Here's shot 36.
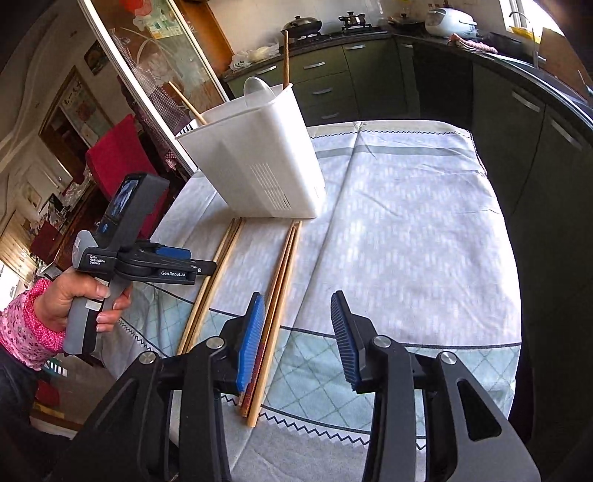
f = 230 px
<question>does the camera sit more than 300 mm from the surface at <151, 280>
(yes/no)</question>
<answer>no</answer>
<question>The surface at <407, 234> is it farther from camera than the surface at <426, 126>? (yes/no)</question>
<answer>no</answer>
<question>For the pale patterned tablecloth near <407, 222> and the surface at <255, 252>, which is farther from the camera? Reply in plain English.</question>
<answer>Between the pale patterned tablecloth near <407, 222> and the surface at <255, 252>, the object deeper in the scene is the surface at <255, 252>.</answer>
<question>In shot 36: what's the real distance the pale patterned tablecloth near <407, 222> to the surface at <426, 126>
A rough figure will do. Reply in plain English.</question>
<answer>The pale patterned tablecloth near <407, 222> and the surface at <426, 126> are 243 mm apart.</answer>
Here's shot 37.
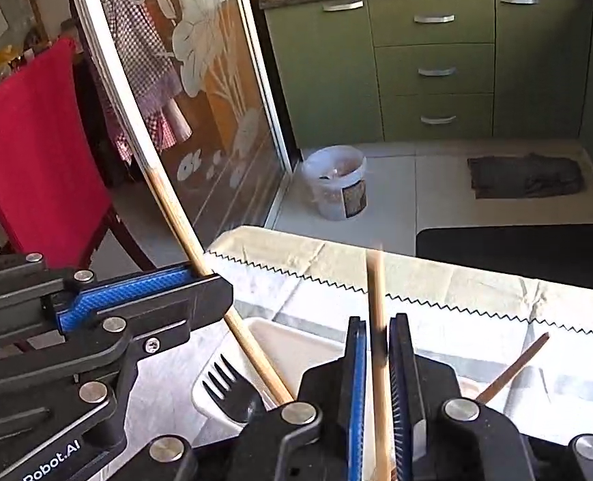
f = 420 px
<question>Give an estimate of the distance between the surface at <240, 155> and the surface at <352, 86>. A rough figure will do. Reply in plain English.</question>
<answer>The estimated distance from the surface at <352, 86> to the surface at <240, 155> is 568 mm.</answer>
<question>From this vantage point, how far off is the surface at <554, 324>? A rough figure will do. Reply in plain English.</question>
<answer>The surface at <554, 324> has a depth from the camera of 336 mm.</answer>
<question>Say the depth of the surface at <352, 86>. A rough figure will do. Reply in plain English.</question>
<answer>From the lens, the surface at <352, 86> is about 1616 mm away.</answer>
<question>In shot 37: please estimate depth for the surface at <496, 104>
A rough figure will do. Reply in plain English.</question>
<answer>The surface at <496, 104> has a depth from the camera of 1505 mm.</answer>
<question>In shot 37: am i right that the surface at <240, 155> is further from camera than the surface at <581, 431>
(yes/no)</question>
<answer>yes</answer>
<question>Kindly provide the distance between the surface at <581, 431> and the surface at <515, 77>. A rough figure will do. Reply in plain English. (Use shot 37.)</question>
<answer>From the surface at <581, 431> to the surface at <515, 77> it is 1521 mm.</answer>
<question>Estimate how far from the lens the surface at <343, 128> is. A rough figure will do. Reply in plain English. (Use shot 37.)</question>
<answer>The depth of the surface at <343, 128> is 1778 mm.</answer>
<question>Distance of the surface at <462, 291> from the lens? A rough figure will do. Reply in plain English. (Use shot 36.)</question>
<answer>Measured from the camera, the surface at <462, 291> is 171 mm away.</answer>
